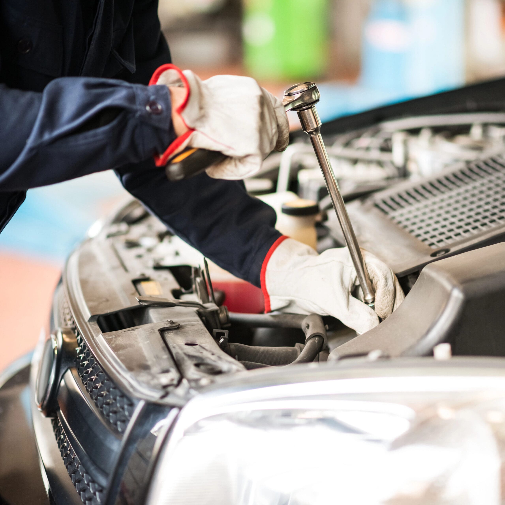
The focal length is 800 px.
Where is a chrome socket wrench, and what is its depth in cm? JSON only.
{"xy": [312, 127], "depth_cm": 97.3}
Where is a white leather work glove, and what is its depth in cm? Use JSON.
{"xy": [326, 284], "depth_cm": 102.2}
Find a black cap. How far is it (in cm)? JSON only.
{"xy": [300, 207], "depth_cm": 119.5}
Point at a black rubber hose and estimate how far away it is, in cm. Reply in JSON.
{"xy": [283, 321], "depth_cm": 105.8}
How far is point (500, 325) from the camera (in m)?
0.88
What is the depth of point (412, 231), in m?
1.15
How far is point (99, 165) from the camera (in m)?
0.90
